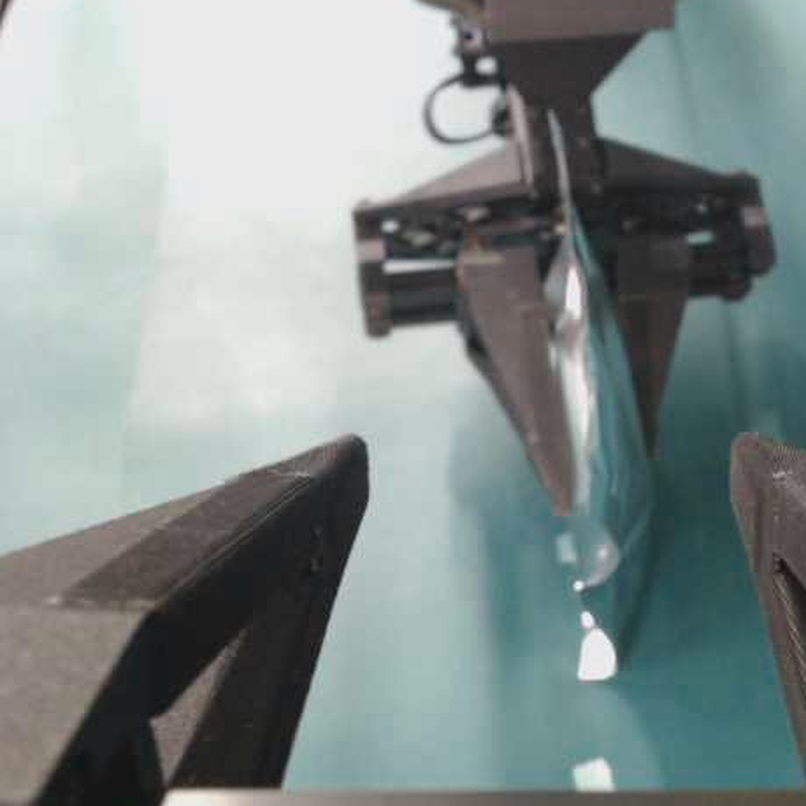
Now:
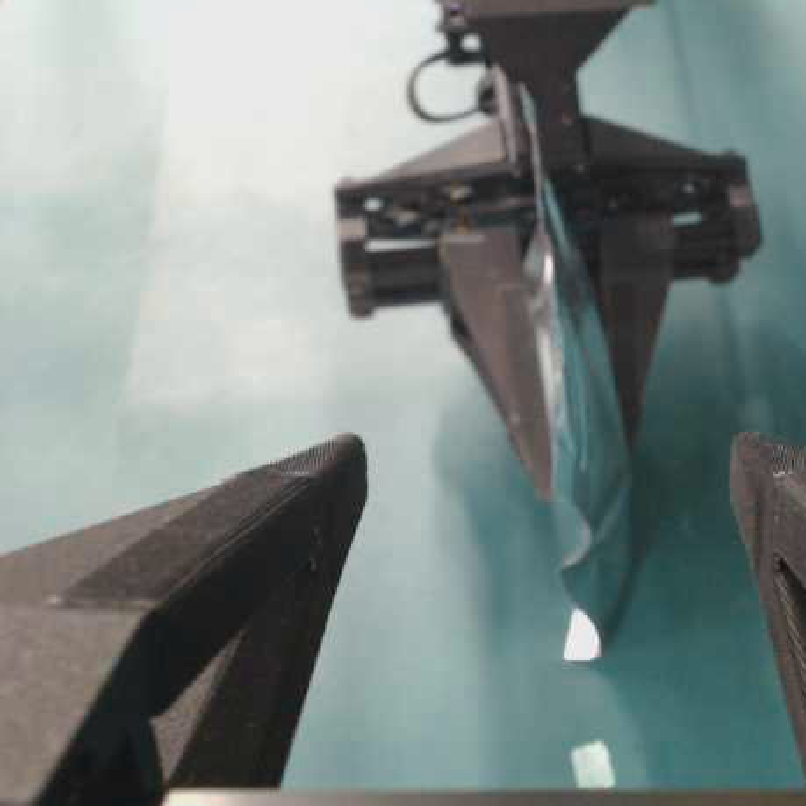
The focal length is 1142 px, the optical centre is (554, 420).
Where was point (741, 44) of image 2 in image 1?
[743, 70]
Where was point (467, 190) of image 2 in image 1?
[483, 211]
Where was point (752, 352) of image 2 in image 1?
[760, 368]
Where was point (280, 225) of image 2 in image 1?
[286, 244]
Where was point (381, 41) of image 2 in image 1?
[387, 65]
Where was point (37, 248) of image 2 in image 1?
[42, 267]
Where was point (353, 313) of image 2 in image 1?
[369, 333]
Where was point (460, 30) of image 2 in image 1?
[475, 54]
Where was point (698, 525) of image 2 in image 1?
[709, 539]
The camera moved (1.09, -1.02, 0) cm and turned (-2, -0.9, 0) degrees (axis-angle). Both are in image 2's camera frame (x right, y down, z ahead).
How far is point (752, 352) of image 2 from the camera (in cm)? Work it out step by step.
In image 1: (760, 368)
Lens distortion: small
With the camera's turn undone = (760, 368) rotated by (2, 0.9, 0) degrees = (779, 328)
Shift in x = 779 − 752 = 27 px
Pixels from centre = 779 − 554 = 225 px
Depth = (focal length × move right − pixels from centre × move ahead) / shift = (1142 × 1.09 − 225 × 0) / 27 = (1244.78 − 0) / 27 = 1244.78 / 27 = 46.1 cm
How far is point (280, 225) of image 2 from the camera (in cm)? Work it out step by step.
In image 1: (286, 244)
Lens distortion: small
With the camera's turn undone = (286, 244) rotated by (2, 0.9, 0) degrees = (303, 204)
Shift in x = 303 − 280 = 23 px
Pixels from centre = 303 − 554 = -251 px
Depth = (focal length × move right − pixels from centre × move ahead) / shift = (1142 × 1.09 − (-251) × 0) / 23 = (1244.78 − 0) / 23 = 1244.78 / 23 = 54.1 cm
